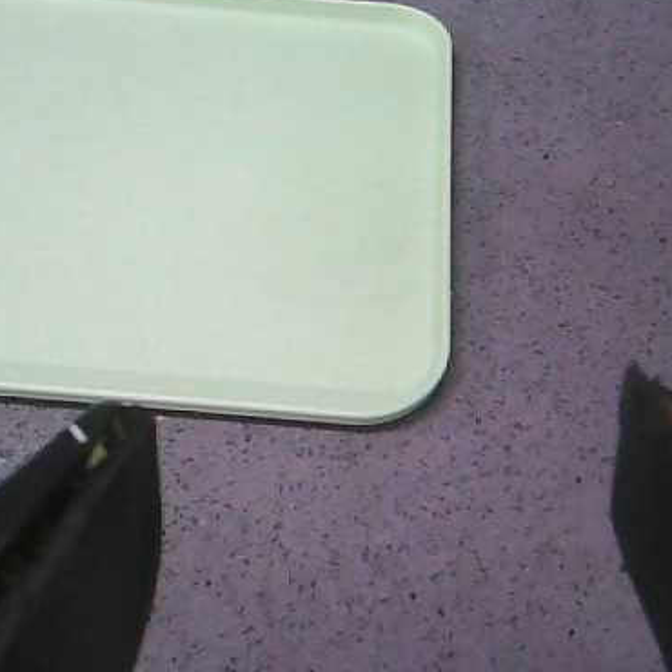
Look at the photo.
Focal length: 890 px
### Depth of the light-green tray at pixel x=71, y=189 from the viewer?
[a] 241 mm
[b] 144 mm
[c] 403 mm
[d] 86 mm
c

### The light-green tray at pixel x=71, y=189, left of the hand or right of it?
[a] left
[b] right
a

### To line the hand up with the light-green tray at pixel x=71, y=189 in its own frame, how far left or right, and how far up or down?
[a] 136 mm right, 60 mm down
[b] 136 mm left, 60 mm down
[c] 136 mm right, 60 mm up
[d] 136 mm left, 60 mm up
b

